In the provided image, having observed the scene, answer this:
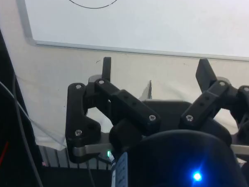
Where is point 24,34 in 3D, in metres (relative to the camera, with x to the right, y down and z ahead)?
(-0.236, -0.139, 0.597)

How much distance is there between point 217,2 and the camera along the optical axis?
525 millimetres

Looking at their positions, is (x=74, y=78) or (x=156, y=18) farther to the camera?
(x=74, y=78)

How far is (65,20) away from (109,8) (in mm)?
104

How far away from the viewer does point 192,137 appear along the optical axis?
11.5 centimetres

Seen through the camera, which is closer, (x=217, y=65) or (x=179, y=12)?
(x=179, y=12)

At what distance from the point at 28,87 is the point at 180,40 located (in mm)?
443

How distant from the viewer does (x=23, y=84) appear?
0.72 metres

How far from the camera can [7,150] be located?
1.11m

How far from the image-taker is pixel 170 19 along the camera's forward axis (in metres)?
0.55

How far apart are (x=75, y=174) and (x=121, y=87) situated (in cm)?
53.3

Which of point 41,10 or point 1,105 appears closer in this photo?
point 41,10

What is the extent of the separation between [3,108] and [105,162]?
43.2 cm

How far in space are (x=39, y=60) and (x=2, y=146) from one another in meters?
0.62

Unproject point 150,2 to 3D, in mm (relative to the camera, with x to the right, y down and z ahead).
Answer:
(54, -188, 529)

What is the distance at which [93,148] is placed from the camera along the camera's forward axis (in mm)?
144

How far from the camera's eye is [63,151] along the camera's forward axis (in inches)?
38.28

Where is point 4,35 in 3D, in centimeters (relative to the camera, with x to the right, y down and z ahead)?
(-28.7, -13.9, 60.9)

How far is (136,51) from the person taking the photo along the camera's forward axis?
0.62 meters

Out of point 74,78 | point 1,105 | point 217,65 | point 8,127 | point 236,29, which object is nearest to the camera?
point 236,29

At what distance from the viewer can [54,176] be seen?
1042mm

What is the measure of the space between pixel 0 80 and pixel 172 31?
559 mm

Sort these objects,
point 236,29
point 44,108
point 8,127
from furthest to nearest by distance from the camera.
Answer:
point 8,127, point 44,108, point 236,29
